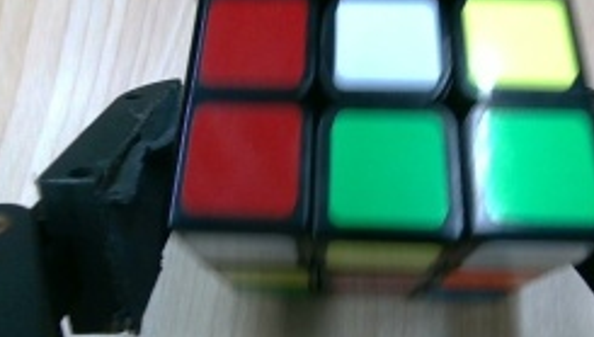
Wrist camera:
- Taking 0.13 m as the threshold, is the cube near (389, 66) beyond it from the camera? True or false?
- false
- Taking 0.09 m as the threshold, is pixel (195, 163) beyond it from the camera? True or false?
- false
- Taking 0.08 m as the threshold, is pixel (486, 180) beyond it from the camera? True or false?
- false
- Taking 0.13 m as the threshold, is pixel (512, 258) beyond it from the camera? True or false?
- false
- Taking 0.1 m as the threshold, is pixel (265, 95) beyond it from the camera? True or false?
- false
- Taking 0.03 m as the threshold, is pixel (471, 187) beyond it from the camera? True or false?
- true
